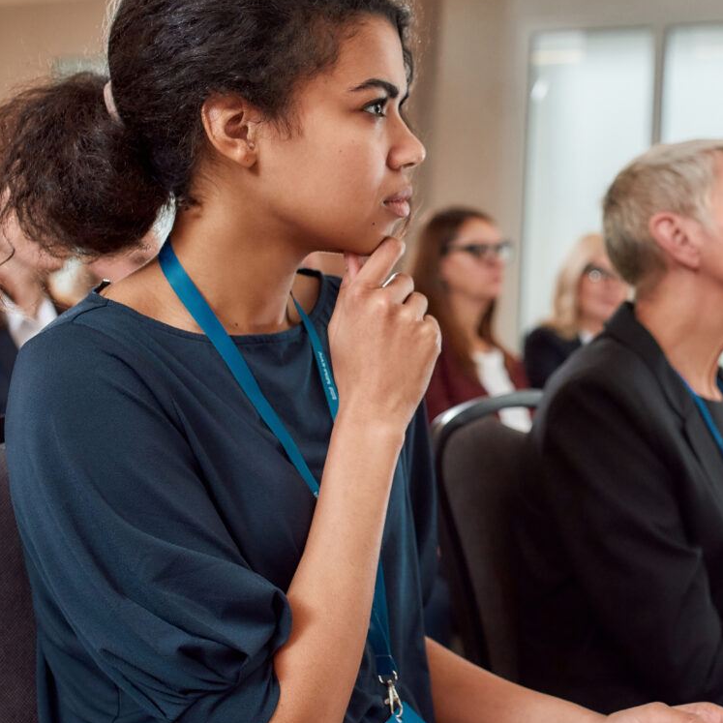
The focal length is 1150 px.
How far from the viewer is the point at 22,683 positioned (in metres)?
1.05

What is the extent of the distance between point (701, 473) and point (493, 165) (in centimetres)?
646

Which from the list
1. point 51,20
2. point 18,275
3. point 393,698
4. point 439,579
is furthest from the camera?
point 51,20

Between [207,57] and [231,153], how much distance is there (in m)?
0.09

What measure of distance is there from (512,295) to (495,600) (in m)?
6.24

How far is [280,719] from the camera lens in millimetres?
917

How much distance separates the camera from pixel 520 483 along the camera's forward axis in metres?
1.69

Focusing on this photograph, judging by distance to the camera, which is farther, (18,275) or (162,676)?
(18,275)

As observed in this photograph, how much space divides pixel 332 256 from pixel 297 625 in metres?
1.03

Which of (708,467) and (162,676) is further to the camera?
(708,467)

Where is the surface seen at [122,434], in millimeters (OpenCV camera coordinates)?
(-194, 59, 931)

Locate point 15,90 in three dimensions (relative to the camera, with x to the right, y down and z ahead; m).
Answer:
(-0.36, -0.28, 1.19)

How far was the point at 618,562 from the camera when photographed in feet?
4.98

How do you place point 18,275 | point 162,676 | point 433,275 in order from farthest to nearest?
point 433,275 > point 18,275 > point 162,676

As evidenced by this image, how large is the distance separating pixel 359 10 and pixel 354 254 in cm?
23

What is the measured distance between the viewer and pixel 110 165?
1114mm

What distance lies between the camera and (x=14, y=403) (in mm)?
955

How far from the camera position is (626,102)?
24.7ft

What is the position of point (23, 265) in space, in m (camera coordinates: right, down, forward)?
(-0.39, -0.11, 1.33)

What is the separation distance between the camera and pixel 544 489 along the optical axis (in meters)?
1.59

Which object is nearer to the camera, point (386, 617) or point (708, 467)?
point (386, 617)

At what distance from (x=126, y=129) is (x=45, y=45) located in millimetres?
8212

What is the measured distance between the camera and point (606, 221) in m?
1.91
